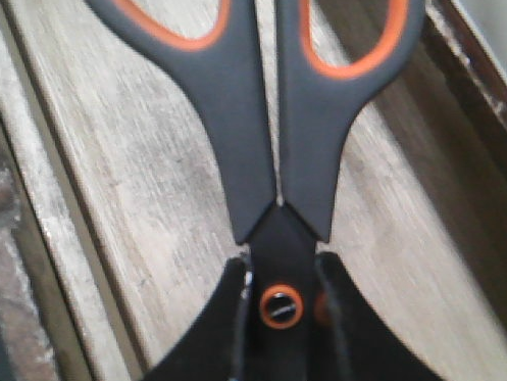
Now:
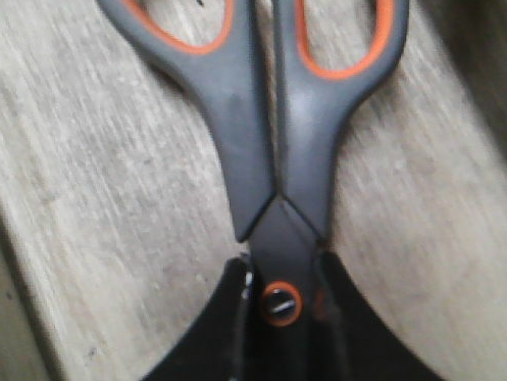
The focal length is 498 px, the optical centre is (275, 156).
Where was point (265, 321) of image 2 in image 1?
moved
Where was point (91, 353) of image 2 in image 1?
[142, 283]
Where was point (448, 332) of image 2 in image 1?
[377, 271]
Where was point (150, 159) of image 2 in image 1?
[181, 159]
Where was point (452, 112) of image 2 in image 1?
[376, 133]
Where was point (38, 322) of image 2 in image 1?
[106, 262]
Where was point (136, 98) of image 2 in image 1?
[171, 121]
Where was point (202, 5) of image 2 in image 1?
hidden
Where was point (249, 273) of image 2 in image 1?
on the gripper
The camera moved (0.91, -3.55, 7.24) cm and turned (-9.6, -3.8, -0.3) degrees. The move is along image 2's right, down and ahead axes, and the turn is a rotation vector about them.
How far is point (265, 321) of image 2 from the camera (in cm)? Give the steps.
Same point in image 1: it moved, so can't triangulate
Estimated depth ≈ 11.3 cm
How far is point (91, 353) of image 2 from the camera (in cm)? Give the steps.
Same point in image 1: (142, 283)
Lens distortion: small
Without the rotation = (142, 283) rotated by (9.6, 3.8, 0.3) degrees = (180, 195)
Parallax in y = 195 - 353 = -158 px
Pixels from centre = 195 - 156 = 39 px
Depth = (focal length * move down - pixels from centre * move ahead) / parallax = (498 * (-3.55) - 39 * 7.24) / (-158) = (-1767.9 - 282.36) / (-158) = -2050.26 / (-158) = 13.0 cm
